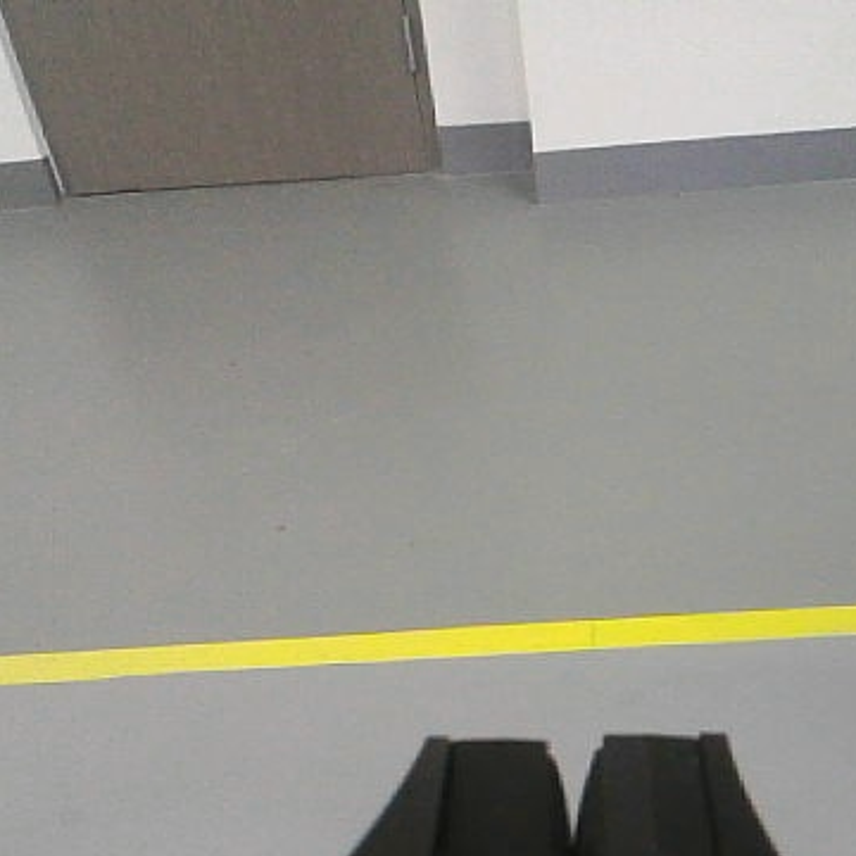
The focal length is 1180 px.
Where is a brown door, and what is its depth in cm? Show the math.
Location: (224, 89)
Edges: (29, 97), (431, 97)
Size in the image = 431 - 29 = 402 px
Real size ≈ 95.0 cm
Distance from the camera = focal length · real size / size in the image = 1180 · 95.0 / 402 = 278.9 cm
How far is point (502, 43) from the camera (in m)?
2.654
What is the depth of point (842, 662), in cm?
138.1
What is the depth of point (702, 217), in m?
2.492
